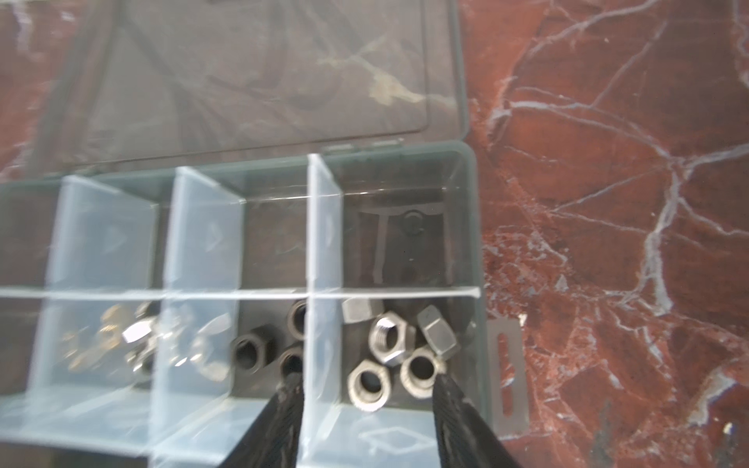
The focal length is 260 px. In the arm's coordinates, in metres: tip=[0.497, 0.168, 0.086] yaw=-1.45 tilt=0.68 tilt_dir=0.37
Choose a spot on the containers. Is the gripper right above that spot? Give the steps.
Containers: at (324, 226)
Where the gripper would land: (379, 353)
Gap right in the picture ~ -0.024 m
Gap up in the picture ~ 0.060 m
Picture right, in the arm's axes = (cos(yaw), sin(yaw)) = (cos(-1.45), sin(-1.45)) = (0.121, -0.993)
Picture up, in the arm's axes = (-sin(yaw), cos(yaw)) = (0.993, 0.121)
Move = gap right * picture right + gap up * picture up = -0.024 * (0.121, -0.993) + 0.060 * (0.993, 0.121) = (0.057, 0.031) m
New position = tip + move = (0.497, 0.168) + (0.057, 0.031) = (0.554, 0.199) m
Length of the move = sqrt(0.057**2 + 0.031**2) = 0.065 m
Lined up (within 0.02 m)? 0.065 >= 0.02, so no
